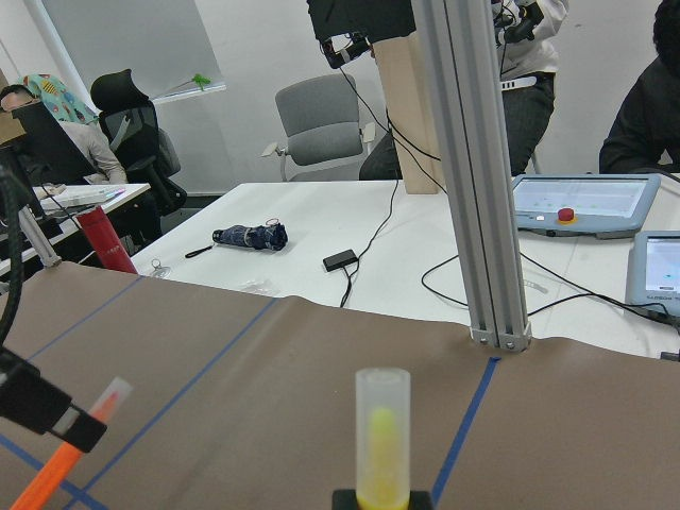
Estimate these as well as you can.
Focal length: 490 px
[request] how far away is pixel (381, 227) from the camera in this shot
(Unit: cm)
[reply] 120.8
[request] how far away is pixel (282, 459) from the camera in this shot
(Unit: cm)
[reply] 55.7
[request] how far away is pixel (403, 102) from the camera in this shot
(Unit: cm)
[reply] 120.0
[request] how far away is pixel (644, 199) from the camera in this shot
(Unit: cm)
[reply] 94.1
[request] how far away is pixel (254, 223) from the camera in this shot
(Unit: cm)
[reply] 145.4
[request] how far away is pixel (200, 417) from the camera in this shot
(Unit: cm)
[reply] 65.4
